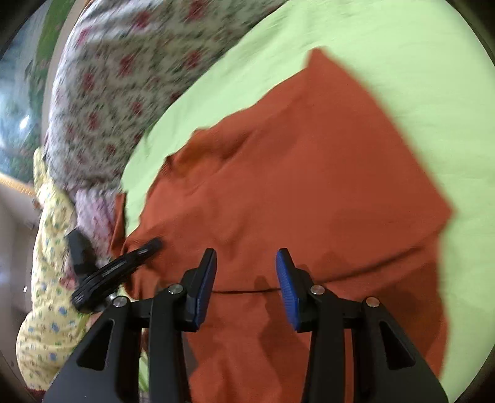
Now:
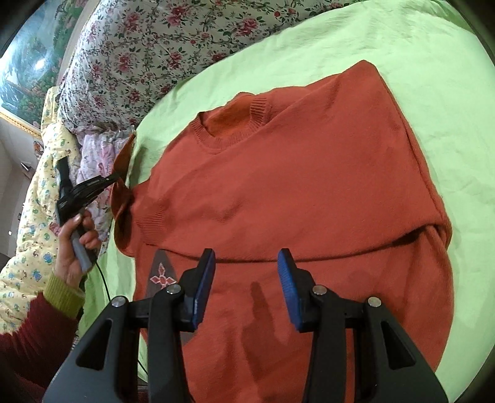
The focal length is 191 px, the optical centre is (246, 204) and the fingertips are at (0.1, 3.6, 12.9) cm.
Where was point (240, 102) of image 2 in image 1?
[196, 139]
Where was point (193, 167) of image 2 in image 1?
[172, 209]
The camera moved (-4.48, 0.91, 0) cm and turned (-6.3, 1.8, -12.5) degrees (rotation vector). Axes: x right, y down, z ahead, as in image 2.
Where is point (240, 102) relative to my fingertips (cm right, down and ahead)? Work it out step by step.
Same point in image 1: (196, 139)
Lens distortion: large, but it has little effect on this depth
Corrected for the turn = (196, 139) rotated by (6.3, -1.8, 12.5) degrees = (206, 103)
Parallax in x = 206 - 240 = -34 px
Pixels from centre = 206 - 246 = -40 px
Depth = (focal length * move right - pixels from centre * move ahead) / parallax = (191 * (-4.48) - (-40) * 0) / (-34) = (-855.68 - 0) / (-34) = -855.68 / (-34) = 25.2 cm
Right of the camera: about -0.9 cm
Down from the camera: about -15.0 cm
Offset = (right, down, depth) - fingertips = (-0.9, -15.0, 25.2) - (0.1, 3.6, 12.9) = (-1.0, -18.6, 12.3) cm
Between the fingers? no
